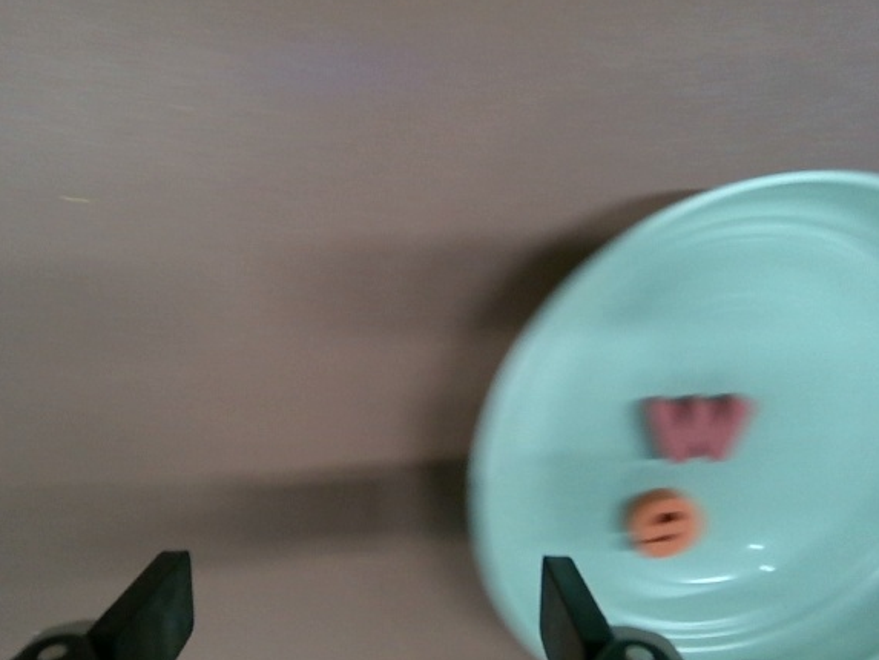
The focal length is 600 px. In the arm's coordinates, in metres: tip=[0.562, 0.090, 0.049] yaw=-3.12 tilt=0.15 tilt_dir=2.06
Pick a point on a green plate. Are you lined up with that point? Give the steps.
Green plate: at (775, 289)
Going straight down, the gripper lands at: (369, 481)
Error right in the picture: about 0.141 m
Error up in the picture: about 0.068 m
Picture right, in the arm's axes = (cos(yaw), sin(yaw)) = (cos(-3.12), sin(-3.12)) = (-1.000, -0.022)
Picture up, in the arm's axes = (-sin(yaw), cos(yaw)) = (0.022, -1.000)
Move = error right * picture right + error up * picture up = 0.141 * (-1.000, -0.022) + 0.068 * (0.022, -1.000) = (-0.140, -0.071) m
Goal = tip + move = (0.562, 0.090) + (-0.140, -0.071) = (0.422, 0.019) m
Distance to move = sqrt((-0.140)^2 + (-0.071)^2) = 0.157 m
Lined up (within 0.02 m)? 0.157 >= 0.02, so no
